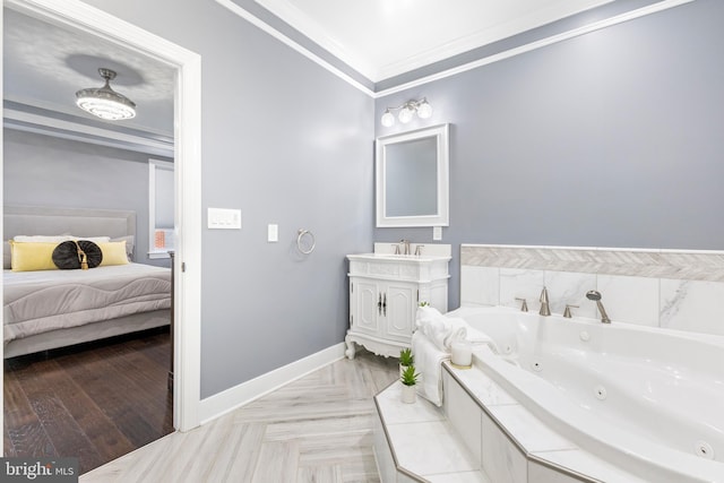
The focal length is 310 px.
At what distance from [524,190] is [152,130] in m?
4.88

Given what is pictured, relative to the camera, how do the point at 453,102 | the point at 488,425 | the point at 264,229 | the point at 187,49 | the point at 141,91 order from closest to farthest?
the point at 488,425 → the point at 187,49 → the point at 264,229 → the point at 453,102 → the point at 141,91

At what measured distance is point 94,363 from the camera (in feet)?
8.48

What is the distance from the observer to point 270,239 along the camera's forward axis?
2123mm

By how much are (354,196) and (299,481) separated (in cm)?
211

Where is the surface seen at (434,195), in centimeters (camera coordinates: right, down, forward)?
(64, -41, 267)

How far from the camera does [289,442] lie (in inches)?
63.4

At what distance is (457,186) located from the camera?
255cm

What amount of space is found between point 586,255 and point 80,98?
4.22 m

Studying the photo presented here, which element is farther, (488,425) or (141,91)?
(141,91)

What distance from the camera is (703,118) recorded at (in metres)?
1.71

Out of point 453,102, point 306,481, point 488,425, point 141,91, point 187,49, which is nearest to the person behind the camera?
point 488,425

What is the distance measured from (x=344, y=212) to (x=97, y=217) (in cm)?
387

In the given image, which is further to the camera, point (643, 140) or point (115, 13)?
point (643, 140)

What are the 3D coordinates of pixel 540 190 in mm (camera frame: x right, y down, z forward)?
(1276, -365, 2191)

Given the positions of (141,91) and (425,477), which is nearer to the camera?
(425,477)

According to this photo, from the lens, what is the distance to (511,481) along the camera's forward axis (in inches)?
36.8

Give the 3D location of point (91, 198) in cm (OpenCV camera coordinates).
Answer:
(-377, -60, 426)

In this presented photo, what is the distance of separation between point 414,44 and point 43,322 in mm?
3957

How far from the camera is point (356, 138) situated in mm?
2852

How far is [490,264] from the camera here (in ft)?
7.82

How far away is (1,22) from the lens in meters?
1.19

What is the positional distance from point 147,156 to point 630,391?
6044mm
